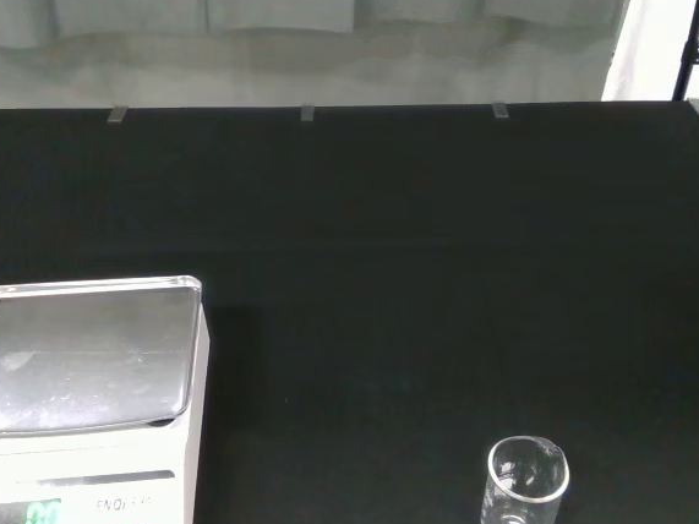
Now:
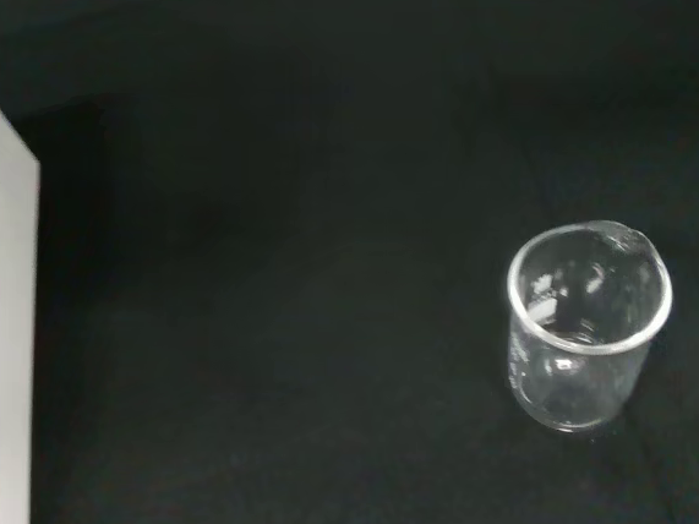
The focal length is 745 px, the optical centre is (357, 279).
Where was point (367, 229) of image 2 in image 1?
[407, 419]
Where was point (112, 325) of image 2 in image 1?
[246, 445]
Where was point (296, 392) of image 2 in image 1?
[353, 506]
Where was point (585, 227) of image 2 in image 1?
[531, 438]
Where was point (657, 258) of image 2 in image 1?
[565, 461]
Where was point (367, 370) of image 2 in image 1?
[397, 501]
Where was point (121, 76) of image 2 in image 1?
[266, 295]
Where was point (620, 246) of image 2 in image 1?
[547, 452]
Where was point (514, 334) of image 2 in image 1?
[487, 489]
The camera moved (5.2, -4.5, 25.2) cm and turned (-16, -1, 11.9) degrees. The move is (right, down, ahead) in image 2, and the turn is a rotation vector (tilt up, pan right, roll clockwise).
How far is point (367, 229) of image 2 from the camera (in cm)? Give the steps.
Match in image 1: (407, 419)
Lens distortion: small
Without the rotation = (407, 419) rotated by (16, 1, -11.9) degrees = (425, 196)
Shift in x = 425 - 367 = 58 px
Pixels from centre = 425 - 357 = 68 px
Depth = (focal length · move right - pixels from centre · move ahead) / shift = (745 · 5.2 - 68 · 25.2) / 58 = (3874 - 1713.6) / 58 = 2160.4 / 58 = 37.2 cm
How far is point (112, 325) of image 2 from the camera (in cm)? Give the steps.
Match in image 1: (246, 445)
Lens distortion: small
Without the rotation = (246, 445) rotated by (16, 1, -11.9) degrees = (276, 253)
Shift in x = 276 - 112 = 164 px
Pixels from centre = 276 - 357 = -81 px
Depth = (focal length · move right - pixels from centre · move ahead) / shift = (745 · 5.2 - (-81) · 25.2) / 164 = (3874 - (-2041.2)) / 164 = 5915.2 / 164 = 36.1 cm
